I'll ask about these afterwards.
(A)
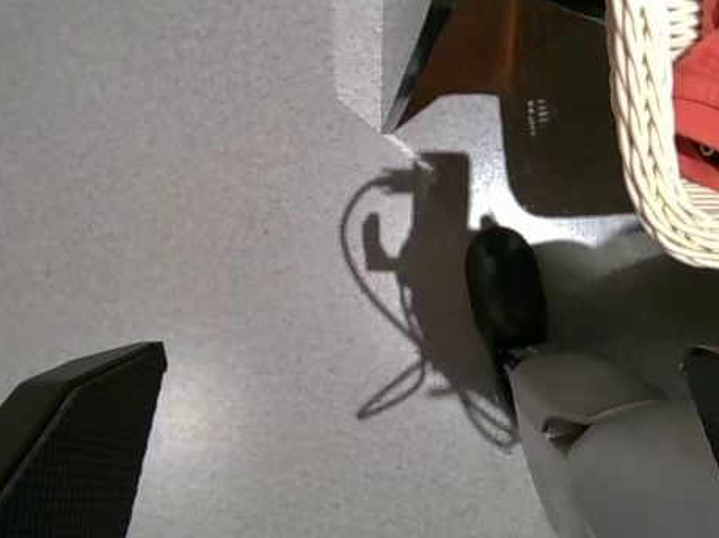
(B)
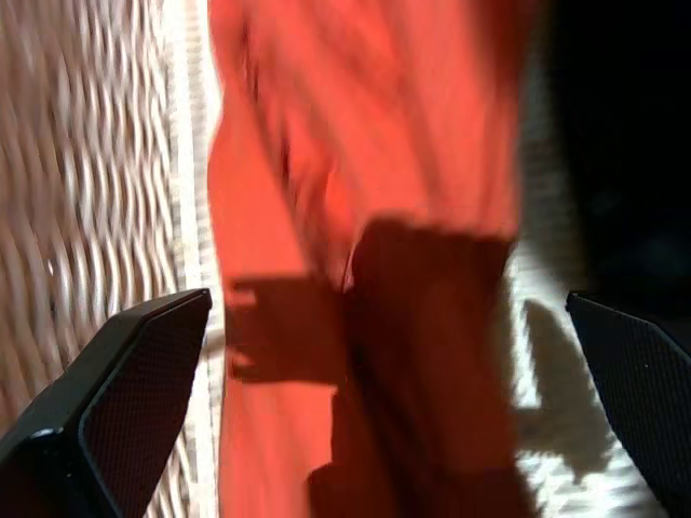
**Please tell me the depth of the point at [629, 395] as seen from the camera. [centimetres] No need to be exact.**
9 centimeters

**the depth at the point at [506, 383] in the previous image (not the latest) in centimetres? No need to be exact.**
54 centimeters

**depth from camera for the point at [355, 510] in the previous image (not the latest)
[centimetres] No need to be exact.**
56 centimeters

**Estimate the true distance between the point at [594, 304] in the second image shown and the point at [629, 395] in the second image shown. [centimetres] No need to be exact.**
2 centimeters

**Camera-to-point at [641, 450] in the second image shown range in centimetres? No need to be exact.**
8 centimeters

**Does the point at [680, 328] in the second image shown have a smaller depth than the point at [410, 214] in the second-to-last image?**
Yes

